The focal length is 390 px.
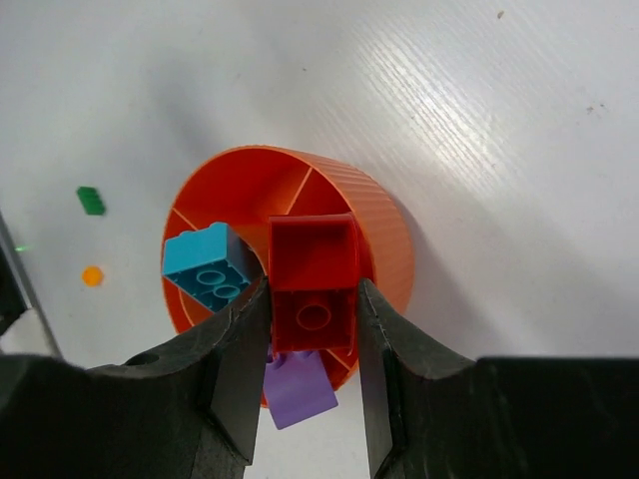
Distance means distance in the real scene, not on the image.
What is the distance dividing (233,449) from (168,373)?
0.129ft

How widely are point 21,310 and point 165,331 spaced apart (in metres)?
0.245

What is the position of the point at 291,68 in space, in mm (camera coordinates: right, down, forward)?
(-29, -134, 309)

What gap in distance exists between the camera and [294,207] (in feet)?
0.668

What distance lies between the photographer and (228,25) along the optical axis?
1.102ft

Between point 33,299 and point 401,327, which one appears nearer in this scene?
point 401,327

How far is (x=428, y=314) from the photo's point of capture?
26.8cm

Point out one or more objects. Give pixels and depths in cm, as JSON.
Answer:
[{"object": "purple block", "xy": [298, 389], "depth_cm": 18.7}, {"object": "teal block", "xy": [208, 267], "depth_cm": 17.2}, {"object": "red brick", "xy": [313, 284], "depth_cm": 14.3}]

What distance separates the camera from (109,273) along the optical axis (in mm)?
420

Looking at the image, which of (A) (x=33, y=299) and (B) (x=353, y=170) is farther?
(A) (x=33, y=299)

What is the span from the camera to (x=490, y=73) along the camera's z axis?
0.245 meters

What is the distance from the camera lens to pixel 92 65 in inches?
16.58

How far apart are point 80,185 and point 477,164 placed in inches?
16.44

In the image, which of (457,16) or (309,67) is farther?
(309,67)

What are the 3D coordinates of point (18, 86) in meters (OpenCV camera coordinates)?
(-0.388, -0.190, 0.488)

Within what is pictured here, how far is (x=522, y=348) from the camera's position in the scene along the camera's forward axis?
24.3 cm

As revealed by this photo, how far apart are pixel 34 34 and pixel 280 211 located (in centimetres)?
43.4

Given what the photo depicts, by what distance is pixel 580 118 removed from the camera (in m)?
0.224
